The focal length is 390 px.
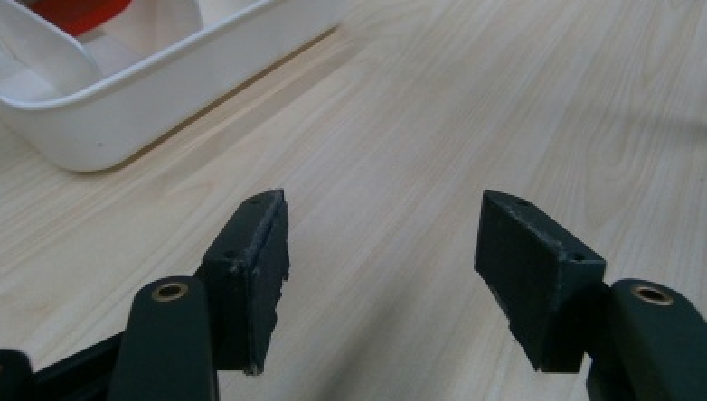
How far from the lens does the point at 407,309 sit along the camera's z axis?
165mm

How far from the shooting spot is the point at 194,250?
0.567 ft

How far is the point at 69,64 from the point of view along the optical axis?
184 mm

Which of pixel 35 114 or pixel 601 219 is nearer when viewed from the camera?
pixel 35 114

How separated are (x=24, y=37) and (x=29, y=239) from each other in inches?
4.46

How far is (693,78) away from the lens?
28.8 centimetres

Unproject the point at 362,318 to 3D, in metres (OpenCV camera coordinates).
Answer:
(0.004, 0.048, 0.161)

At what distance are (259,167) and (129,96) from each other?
67 millimetres

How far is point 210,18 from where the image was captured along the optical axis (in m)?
0.280

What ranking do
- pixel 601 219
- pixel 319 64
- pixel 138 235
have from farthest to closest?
1. pixel 319 64
2. pixel 601 219
3. pixel 138 235

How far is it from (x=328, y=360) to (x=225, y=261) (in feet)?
0.315

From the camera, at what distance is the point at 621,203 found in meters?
0.210

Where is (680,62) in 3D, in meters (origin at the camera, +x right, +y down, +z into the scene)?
(0.251, -0.106, 0.300)

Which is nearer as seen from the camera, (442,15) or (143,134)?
(143,134)

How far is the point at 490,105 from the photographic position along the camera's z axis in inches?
9.85

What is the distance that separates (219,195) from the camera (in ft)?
0.627

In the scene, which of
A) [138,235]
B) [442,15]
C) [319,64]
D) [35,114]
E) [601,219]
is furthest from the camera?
[442,15]

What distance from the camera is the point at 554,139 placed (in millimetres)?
235

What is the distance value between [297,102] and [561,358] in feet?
0.653

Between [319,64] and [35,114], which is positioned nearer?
[35,114]

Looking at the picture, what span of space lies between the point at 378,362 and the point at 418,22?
0.843 ft

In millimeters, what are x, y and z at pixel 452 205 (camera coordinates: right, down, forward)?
(50, 2, 200)

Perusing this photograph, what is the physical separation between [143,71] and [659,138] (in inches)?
11.52
